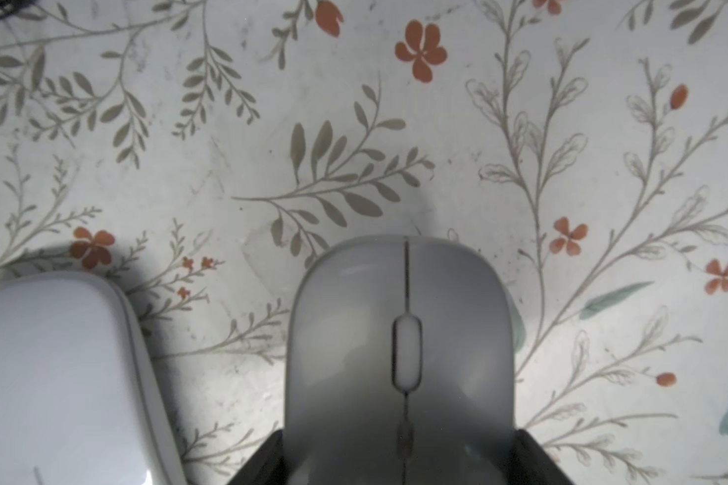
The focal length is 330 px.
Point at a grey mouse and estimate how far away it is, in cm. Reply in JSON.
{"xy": [399, 429], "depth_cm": 7.7}
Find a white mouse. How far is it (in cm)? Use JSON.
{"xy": [59, 429], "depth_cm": 10.1}
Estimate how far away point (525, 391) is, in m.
0.13
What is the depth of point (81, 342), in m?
0.10
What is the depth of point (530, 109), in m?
0.12
